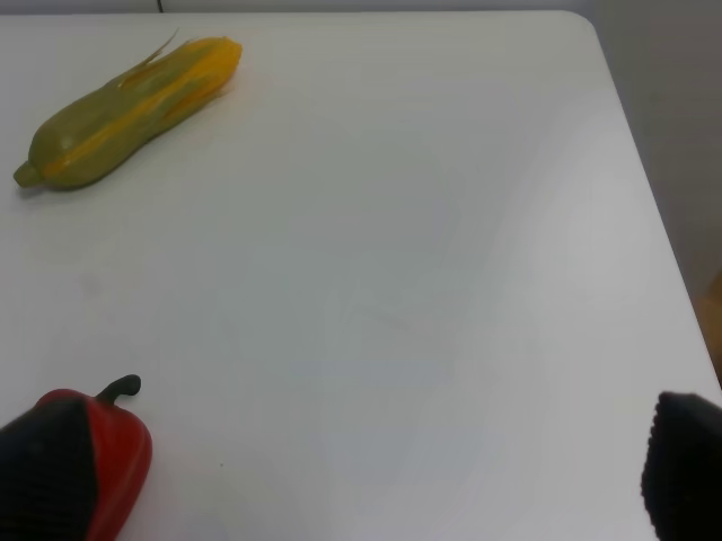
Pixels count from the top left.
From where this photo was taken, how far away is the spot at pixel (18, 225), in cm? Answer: 45.6 centimeters
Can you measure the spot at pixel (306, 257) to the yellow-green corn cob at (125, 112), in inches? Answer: 6.2 inches
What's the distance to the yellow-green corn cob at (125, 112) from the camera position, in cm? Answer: 45.4 centimeters
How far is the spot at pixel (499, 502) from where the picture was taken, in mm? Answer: 326 millimeters
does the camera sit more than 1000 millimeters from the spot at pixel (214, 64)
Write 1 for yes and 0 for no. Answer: 0
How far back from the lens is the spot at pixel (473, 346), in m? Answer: 0.381 meters
